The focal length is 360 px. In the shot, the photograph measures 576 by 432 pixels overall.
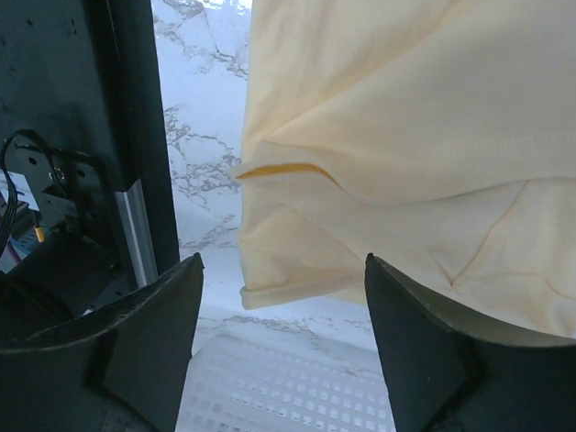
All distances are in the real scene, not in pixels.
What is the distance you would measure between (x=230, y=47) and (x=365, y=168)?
0.098 meters

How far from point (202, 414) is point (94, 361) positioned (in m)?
0.287

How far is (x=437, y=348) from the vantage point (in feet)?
0.261

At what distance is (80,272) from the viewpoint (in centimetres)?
27.7

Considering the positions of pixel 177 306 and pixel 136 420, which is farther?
pixel 177 306

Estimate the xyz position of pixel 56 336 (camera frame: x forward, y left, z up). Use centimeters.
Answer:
(7.3, 4.7, -2.5)

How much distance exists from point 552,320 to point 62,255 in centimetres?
35.8

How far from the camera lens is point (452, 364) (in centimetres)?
7.2

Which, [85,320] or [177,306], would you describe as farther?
[177,306]

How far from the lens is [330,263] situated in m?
0.259

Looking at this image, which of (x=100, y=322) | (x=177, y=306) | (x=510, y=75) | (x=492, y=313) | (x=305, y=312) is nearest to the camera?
(x=100, y=322)

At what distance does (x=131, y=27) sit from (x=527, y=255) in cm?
26.5

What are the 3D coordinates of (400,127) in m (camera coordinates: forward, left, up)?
(0.187, -0.059, 0.047)

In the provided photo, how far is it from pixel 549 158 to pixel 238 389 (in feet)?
0.989

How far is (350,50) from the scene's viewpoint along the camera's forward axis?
169 millimetres

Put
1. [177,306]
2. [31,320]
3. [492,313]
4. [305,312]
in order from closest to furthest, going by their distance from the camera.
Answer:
[177,306], [31,320], [492,313], [305,312]

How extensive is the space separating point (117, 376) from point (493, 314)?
0.253 metres

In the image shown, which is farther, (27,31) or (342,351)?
(342,351)

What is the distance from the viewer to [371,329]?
29.9cm

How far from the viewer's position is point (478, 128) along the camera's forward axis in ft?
0.585

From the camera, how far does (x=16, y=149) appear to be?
26.1 centimetres

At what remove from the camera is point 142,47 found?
0.200 metres

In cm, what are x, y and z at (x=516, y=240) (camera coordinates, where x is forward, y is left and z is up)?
(21.2, -13.6, -1.5)
